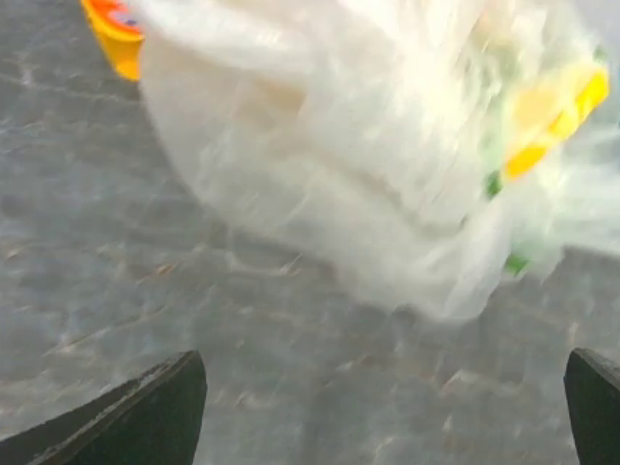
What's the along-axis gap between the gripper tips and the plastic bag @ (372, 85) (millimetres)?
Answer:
72
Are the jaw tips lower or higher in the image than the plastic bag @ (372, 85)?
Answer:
lower
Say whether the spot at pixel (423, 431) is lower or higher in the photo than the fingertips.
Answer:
lower
